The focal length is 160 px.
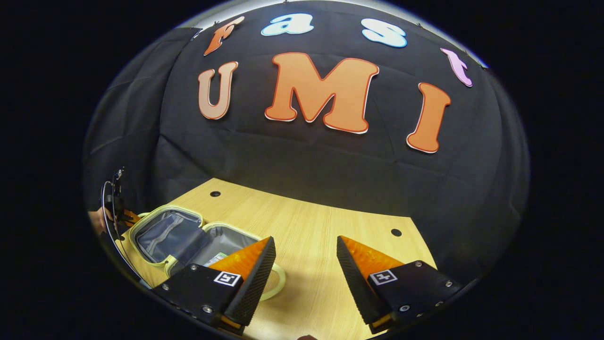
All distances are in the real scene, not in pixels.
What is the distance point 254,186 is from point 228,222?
0.842ft

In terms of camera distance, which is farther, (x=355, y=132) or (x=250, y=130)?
(x=250, y=130)

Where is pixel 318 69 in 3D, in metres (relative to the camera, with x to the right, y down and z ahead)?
(0.046, -0.384, 0.378)

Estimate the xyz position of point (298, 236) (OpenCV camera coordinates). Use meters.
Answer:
(-0.018, 0.234, 0.464)

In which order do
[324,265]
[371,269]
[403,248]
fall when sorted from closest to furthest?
[371,269], [324,265], [403,248]

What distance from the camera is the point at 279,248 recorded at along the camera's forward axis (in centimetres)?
40.5

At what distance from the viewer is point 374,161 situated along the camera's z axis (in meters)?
0.491

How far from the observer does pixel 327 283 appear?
299 mm

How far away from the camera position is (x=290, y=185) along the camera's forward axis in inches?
24.83

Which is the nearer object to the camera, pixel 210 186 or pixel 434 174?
pixel 434 174

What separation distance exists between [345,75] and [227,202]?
2.280 ft

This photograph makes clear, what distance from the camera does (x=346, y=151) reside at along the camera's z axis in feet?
1.642

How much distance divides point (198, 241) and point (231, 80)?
25.81 inches

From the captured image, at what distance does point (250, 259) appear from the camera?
0.099 meters

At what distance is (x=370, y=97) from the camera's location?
0.387 meters

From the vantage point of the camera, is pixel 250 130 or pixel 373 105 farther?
pixel 250 130

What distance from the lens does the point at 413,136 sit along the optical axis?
407mm

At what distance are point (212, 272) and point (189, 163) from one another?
34.37 inches

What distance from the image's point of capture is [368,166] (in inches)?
19.94

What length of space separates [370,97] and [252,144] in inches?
18.78

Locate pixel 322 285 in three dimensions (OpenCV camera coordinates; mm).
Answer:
(46, 327, 291)

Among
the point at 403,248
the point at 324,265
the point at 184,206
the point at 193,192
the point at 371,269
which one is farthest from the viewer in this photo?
the point at 193,192

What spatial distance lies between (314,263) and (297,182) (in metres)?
0.358
